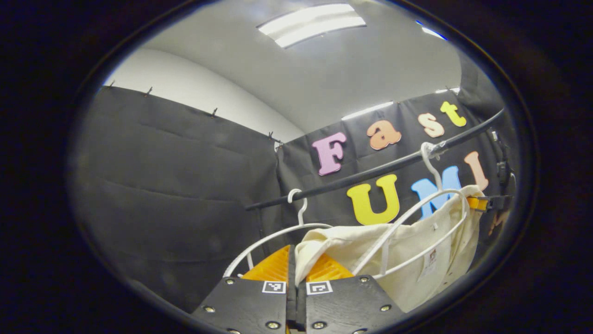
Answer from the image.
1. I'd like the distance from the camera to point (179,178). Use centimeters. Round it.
About 60 cm
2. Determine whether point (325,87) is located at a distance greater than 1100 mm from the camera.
Yes
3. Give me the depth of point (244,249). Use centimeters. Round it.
About 69 cm
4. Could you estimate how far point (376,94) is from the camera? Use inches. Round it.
About 77 in
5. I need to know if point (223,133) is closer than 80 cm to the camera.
No
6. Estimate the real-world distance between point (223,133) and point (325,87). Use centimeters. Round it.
About 175 cm
